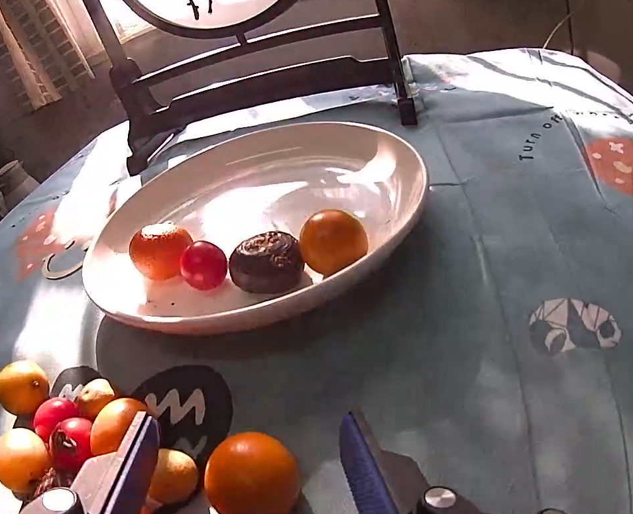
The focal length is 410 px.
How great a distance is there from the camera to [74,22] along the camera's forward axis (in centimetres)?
97.8

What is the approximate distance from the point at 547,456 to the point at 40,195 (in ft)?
2.262

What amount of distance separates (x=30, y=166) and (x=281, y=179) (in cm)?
151.2

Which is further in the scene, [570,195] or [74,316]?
[74,316]

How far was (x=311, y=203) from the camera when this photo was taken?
0.316 m

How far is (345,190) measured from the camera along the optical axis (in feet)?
1.051

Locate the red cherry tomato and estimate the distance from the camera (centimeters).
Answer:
(203,263), 24.0 centimeters

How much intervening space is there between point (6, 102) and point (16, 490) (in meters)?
1.599

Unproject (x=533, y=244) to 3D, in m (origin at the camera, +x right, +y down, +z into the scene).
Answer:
(0.131, -0.012, 0.221)

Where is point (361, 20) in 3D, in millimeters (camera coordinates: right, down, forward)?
(61, -272, 412)

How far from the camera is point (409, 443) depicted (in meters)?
0.157

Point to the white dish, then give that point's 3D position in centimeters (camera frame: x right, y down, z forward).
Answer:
(390, 149), at (6.1, -8.7, 31.9)

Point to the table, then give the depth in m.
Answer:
[488,348], 0.182 m

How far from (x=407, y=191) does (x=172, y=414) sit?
204mm

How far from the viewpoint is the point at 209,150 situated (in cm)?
38.8

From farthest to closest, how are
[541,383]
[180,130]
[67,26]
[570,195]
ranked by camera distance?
[67,26], [180,130], [570,195], [541,383]

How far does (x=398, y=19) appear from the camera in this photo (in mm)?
916

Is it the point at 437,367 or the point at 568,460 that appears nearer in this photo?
the point at 568,460

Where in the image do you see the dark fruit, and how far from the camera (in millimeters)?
[264,260], 224 millimeters

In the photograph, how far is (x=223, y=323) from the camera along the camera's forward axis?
0.622ft

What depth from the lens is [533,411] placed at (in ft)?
0.493
